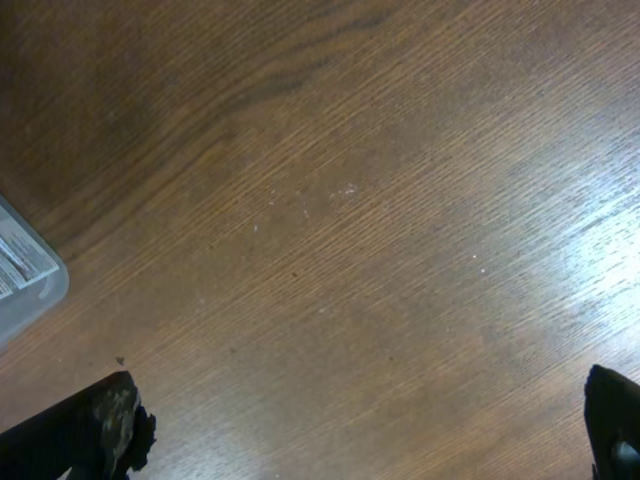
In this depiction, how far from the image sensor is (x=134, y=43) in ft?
0.728

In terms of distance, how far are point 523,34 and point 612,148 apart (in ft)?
0.253

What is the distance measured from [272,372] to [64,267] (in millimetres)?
136

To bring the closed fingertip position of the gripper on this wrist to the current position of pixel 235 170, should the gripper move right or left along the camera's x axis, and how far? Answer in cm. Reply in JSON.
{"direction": "left", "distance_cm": 5.1}

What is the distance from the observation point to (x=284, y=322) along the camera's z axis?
25.9 centimetres

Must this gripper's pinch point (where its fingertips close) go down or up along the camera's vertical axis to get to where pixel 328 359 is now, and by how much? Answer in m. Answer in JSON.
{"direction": "down", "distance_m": 0.038}

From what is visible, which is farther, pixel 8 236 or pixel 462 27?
pixel 8 236

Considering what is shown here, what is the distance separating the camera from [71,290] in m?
0.263

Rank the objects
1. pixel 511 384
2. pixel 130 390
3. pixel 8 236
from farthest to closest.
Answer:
1. pixel 511 384
2. pixel 8 236
3. pixel 130 390

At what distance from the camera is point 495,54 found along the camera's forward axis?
210 millimetres

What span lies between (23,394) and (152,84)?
0.708 feet

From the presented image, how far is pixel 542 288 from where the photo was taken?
24.2 centimetres

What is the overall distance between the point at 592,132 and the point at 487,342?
0.427 ft

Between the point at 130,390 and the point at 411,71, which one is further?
the point at 411,71

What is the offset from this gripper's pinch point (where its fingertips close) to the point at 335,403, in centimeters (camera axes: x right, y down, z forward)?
(0.5, 6.9, 17.8)

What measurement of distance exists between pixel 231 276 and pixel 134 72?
0.119 meters

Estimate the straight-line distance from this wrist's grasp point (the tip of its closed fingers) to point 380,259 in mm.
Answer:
154

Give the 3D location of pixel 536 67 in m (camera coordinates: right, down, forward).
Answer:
(0.109, -0.087, 0.210)

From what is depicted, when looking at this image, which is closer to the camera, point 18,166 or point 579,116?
point 579,116

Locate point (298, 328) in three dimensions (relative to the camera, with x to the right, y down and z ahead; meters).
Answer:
(-0.013, 0.053, 0.260)

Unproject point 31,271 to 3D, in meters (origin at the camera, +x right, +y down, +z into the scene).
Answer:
(-0.148, 0.016, 0.230)

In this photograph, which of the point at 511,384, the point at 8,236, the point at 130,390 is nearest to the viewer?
the point at 130,390

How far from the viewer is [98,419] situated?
0.083 metres

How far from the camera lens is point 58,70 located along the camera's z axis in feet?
0.751

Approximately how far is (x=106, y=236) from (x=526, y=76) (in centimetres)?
24.3

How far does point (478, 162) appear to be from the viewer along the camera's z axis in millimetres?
225

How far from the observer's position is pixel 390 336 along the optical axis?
257 millimetres
